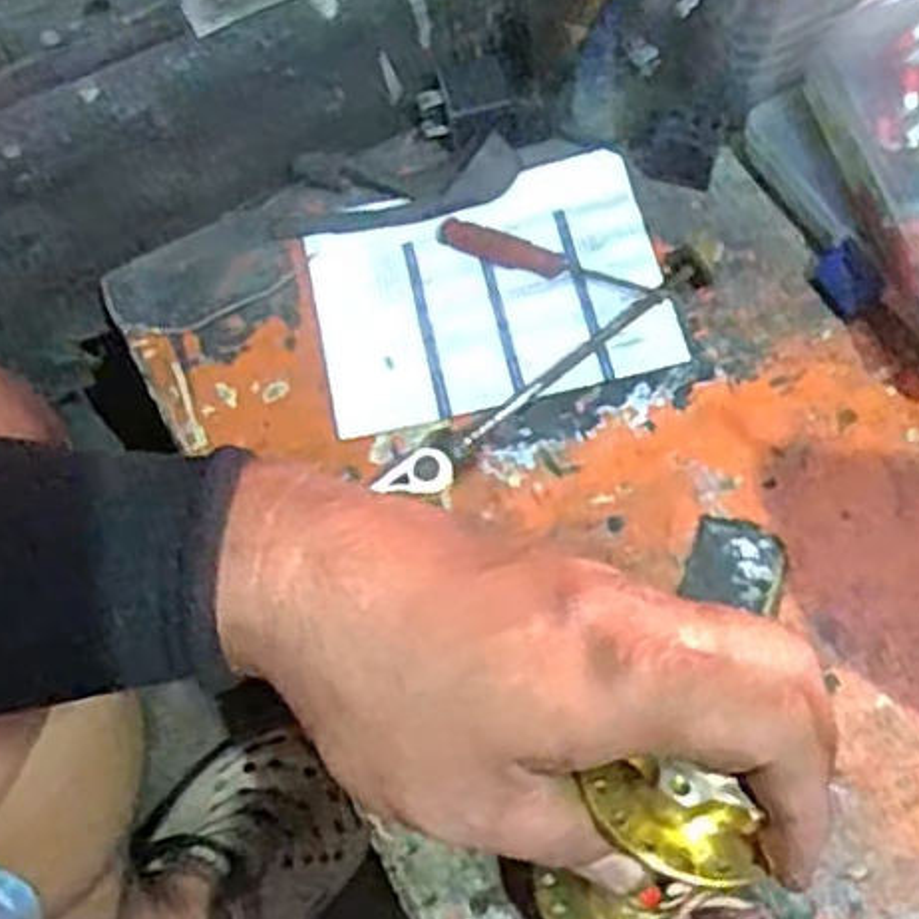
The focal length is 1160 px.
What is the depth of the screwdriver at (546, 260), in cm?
48.3
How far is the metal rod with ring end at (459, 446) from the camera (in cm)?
44.8
